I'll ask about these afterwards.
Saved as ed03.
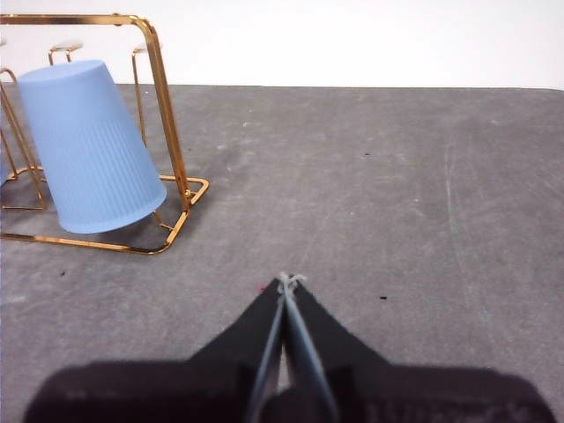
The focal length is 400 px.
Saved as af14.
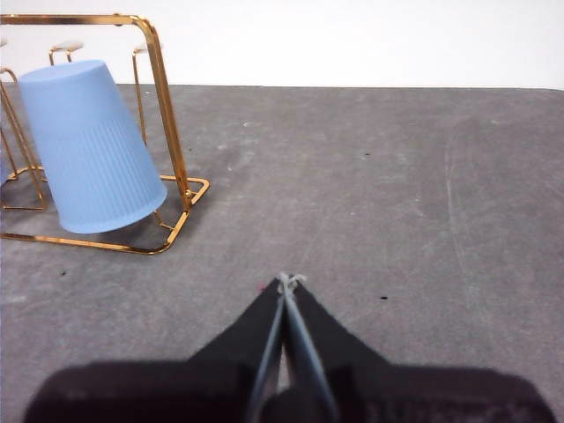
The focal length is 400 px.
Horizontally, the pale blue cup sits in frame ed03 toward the left.
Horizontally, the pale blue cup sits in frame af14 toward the left.
